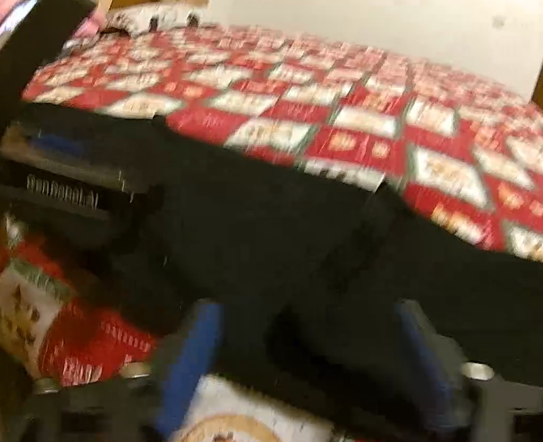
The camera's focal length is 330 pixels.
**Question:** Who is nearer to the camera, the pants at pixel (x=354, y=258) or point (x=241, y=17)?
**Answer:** Between the pants at pixel (x=354, y=258) and point (x=241, y=17), the lens is nearest to the pants at pixel (x=354, y=258).

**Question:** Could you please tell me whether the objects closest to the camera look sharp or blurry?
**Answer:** They look blurry.

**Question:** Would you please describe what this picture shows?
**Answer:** A piece of black fabric, possibly clothing, lies on a red, white and green patterned cloth, with blurry parts of a gripper in the foreground.

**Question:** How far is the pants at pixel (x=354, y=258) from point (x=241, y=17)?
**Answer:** Point (x=241, y=17) lies at a distance from the pants at pixel (x=354, y=258) of about 253.6 centimeters.

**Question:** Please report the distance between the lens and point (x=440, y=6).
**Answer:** Point (x=440, y=6) is at a depth of 168.4 centimeters.

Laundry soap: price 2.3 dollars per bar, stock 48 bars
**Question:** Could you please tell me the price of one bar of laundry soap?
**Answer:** 2.3 dollars

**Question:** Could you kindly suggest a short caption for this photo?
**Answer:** Black fabric on a patterned cloth

